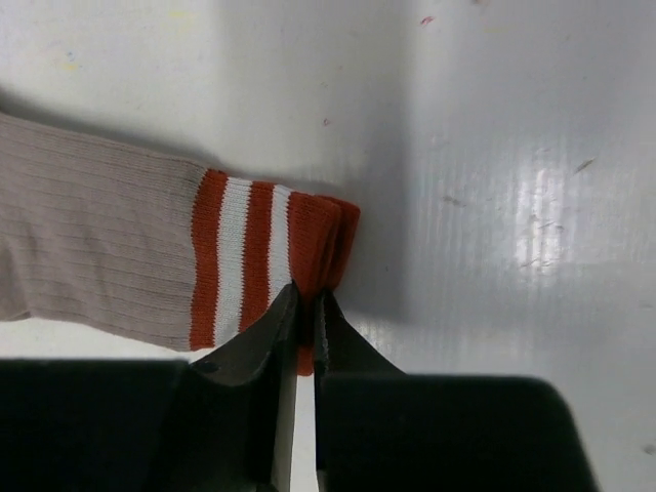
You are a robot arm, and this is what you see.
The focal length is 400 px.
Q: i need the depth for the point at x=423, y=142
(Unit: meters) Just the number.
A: 0.129
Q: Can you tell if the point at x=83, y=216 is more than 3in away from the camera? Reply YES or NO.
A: YES
